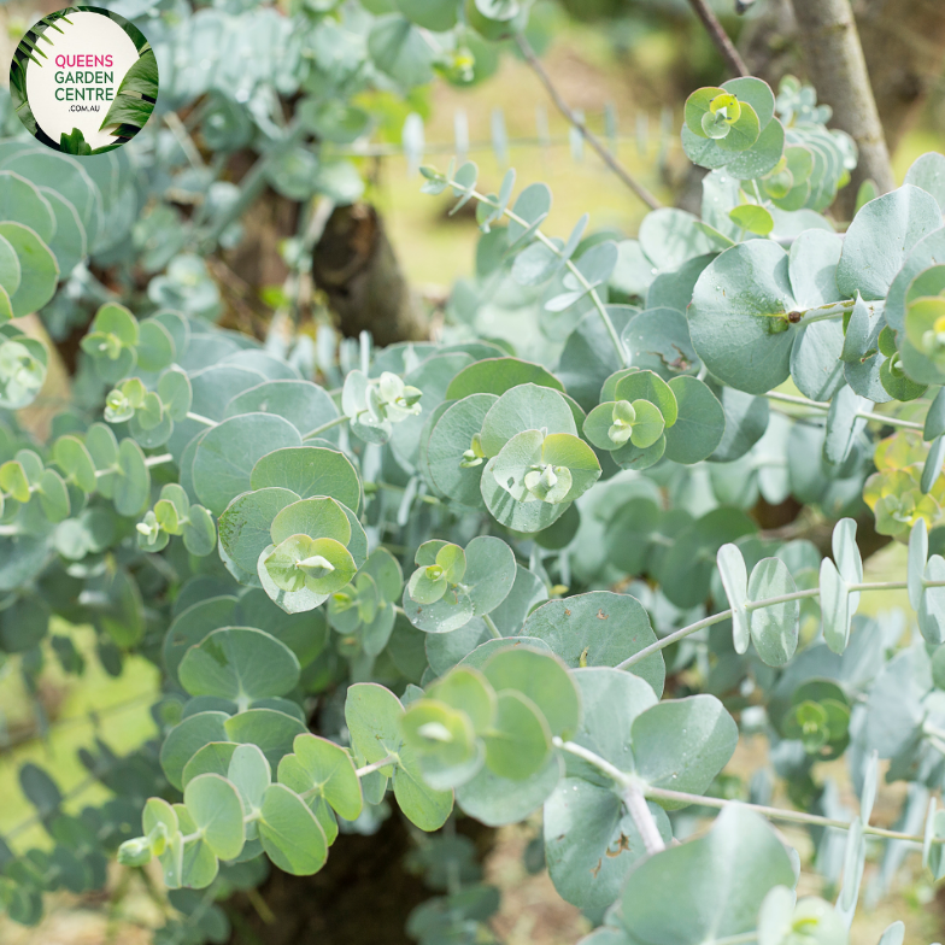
Q: Distance from the round silvery leaf at (745, 317) to the tree branch at (582, 125) in cm? Answer in a sentence.
A: Between the tree branch at (582, 125) and the round silvery leaf at (745, 317), the distance is 23.5 cm.
Q: please estimate depth for the tree branch at (582, 125)
Give it in cm. Answer in a sentence.
A: The range from the camera to the tree branch at (582, 125) is 57.5 cm.
Q: Checking: how far is the round silvery leaf at (745, 317) from my camera right now in cm? Answer in a sentence.
A: Looking through the camera, the round silvery leaf at (745, 317) is about 37.6 cm away.
Q: From the viewpoint of this shot, is the thin green stem at (722, 803) under 50 cm away? (yes/no)
A: yes
Q: Find the difference in distance from the camera, the surface at (195, 287) versus the surface at (496, 374). Give it in cm. Answer in a sentence.
A: The range offset of the surface at (195, 287) beyond the surface at (496, 374) is 23.8 cm.
Q: the surface at (928, 321) further from lens than the surface at (917, 752)
(yes/no)
A: no
